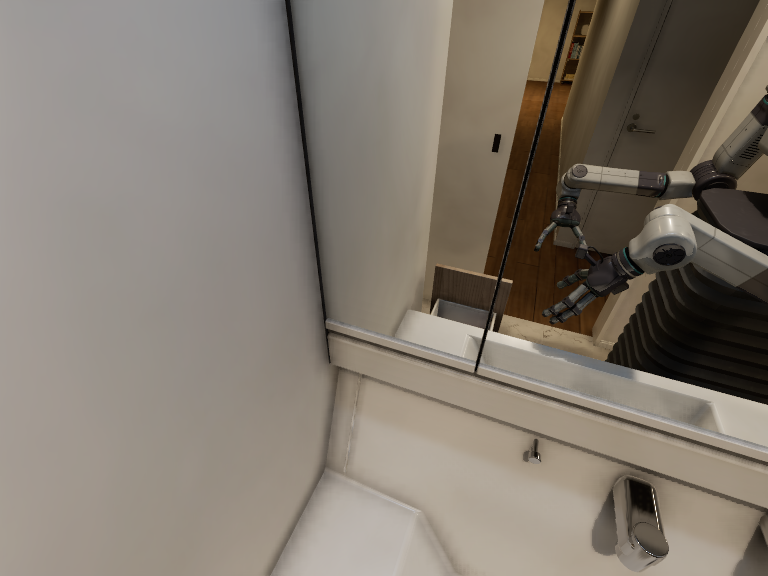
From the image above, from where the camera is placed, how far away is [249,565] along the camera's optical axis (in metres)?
0.43

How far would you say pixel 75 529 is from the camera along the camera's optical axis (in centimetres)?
21.2

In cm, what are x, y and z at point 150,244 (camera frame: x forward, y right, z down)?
(21.3, -13.5, -2.5)

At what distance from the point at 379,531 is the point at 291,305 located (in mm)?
384

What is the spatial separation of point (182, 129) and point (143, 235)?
0.07m

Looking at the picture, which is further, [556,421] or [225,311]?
[556,421]

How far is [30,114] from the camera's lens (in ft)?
0.49

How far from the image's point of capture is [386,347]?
453mm

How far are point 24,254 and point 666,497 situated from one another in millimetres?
625

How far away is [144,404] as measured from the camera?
0.775 ft

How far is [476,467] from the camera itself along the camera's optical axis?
515 mm

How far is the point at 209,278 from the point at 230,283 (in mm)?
23

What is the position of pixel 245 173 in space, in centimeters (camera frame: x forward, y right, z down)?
(27.2, -10.2, -8.4)

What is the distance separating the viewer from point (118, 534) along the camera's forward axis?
9.52 inches

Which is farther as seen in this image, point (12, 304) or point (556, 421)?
point (556, 421)

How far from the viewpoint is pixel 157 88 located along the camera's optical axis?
19.5 centimetres

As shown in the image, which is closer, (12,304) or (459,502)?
(12,304)

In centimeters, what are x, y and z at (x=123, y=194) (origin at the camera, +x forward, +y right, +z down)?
(19.2, -13.5, -4.9)

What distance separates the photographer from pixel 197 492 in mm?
309

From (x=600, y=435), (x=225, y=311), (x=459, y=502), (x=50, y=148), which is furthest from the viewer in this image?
(x=459, y=502)

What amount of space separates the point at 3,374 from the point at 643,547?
1.764 feet

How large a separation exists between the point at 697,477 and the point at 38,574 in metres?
0.54

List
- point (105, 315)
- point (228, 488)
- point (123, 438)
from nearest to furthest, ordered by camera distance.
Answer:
1. point (105, 315)
2. point (123, 438)
3. point (228, 488)
